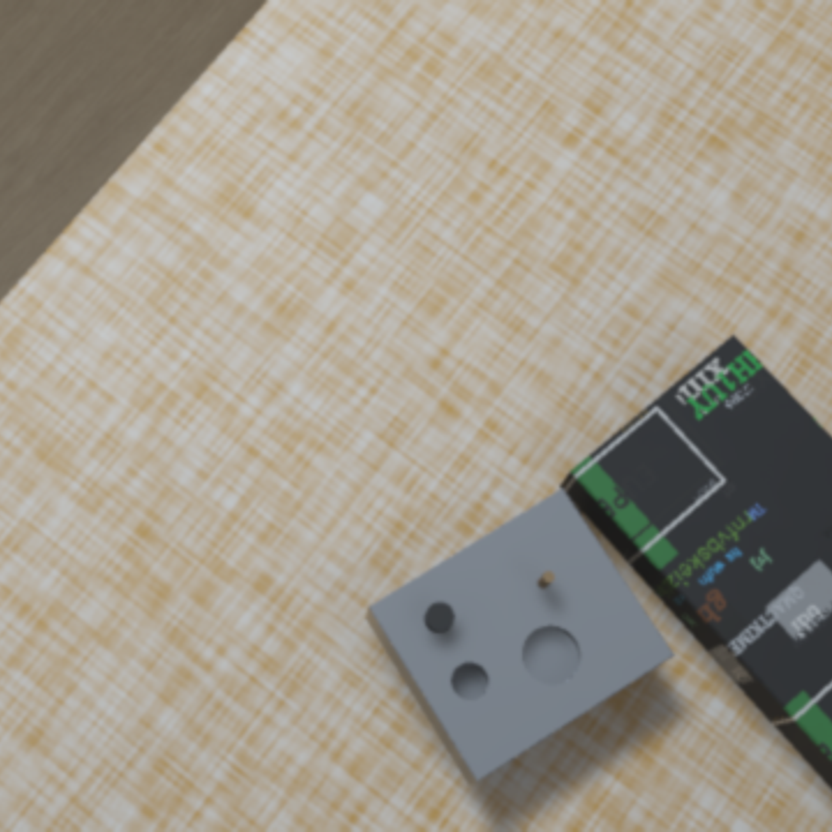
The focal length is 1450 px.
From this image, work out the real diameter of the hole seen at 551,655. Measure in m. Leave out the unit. 0.02
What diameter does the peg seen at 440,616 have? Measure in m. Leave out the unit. 0.01
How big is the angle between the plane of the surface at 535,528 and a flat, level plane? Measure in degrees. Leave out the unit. 0
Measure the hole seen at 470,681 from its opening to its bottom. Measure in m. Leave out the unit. 0.01
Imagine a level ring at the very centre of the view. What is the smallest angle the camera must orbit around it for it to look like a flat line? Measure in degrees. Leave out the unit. 73
